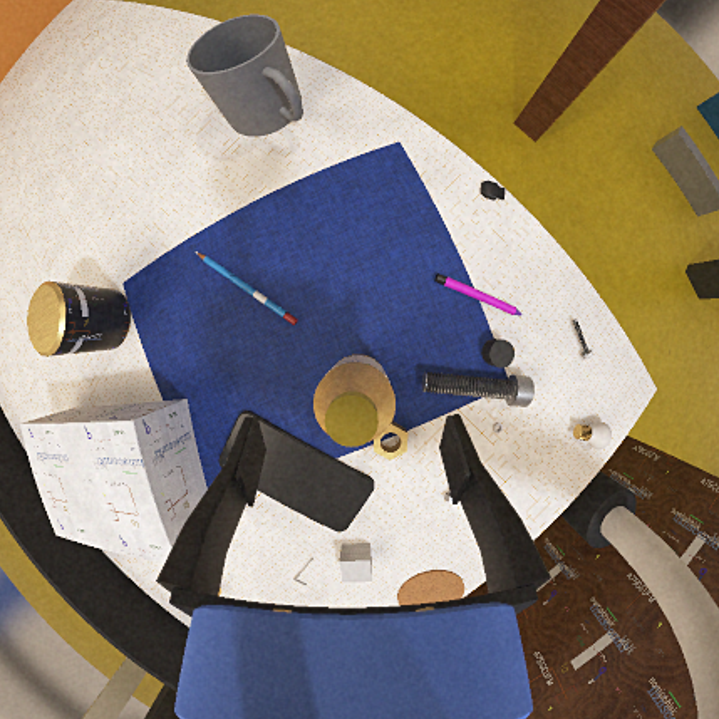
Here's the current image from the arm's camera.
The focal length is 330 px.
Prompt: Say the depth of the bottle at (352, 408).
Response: 180 millimetres

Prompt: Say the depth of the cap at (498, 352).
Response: 289 millimetres

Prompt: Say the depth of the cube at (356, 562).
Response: 302 millimetres

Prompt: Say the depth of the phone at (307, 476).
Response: 319 millimetres

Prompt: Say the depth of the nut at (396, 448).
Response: 312 millimetres

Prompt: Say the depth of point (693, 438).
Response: 1210 millimetres

